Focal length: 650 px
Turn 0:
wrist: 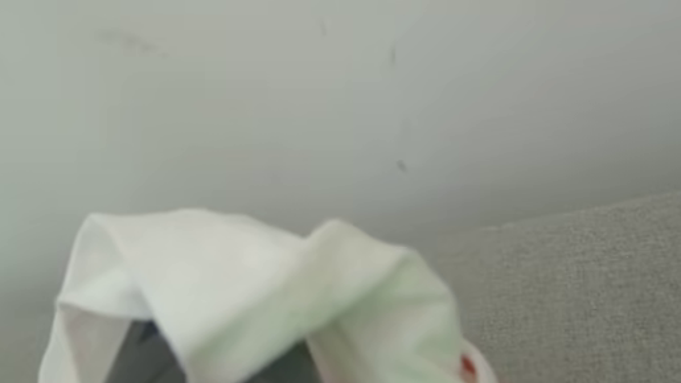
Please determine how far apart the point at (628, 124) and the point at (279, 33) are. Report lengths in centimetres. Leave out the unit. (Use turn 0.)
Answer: 21.6
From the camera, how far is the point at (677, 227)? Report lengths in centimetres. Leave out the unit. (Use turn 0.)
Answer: 24.9
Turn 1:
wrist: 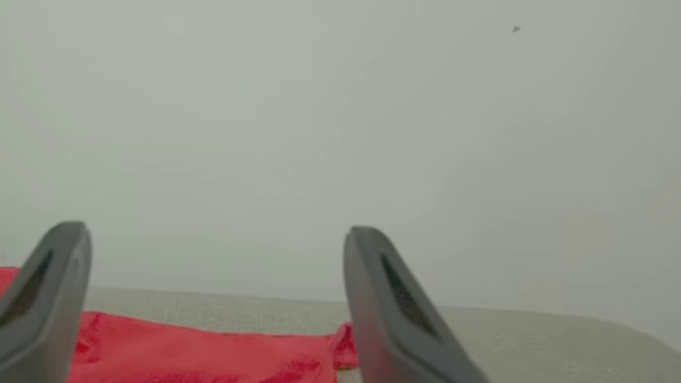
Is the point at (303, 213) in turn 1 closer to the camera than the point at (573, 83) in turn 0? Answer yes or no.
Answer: No.
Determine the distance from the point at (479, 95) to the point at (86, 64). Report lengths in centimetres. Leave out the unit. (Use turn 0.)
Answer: 25.1
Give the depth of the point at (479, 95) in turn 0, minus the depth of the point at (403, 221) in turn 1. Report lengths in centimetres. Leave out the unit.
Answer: -25.2
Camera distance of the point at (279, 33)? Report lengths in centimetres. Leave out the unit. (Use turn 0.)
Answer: 39.5
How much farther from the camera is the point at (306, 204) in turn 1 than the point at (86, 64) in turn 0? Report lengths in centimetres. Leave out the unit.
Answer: 23.9
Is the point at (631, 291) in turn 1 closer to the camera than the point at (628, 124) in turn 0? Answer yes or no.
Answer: No.
